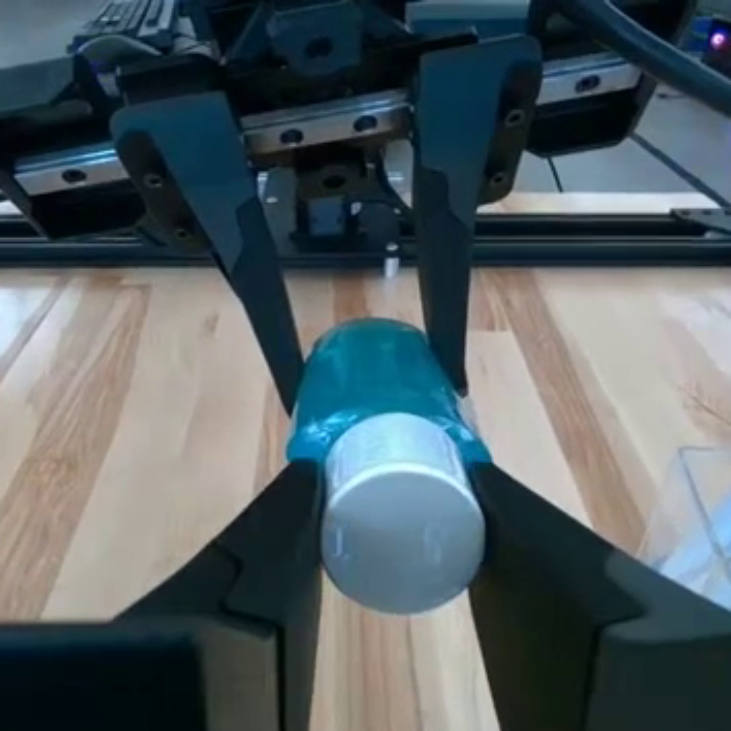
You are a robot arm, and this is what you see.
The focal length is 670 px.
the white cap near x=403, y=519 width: 2.0 cm
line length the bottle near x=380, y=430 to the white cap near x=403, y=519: 1.6 cm
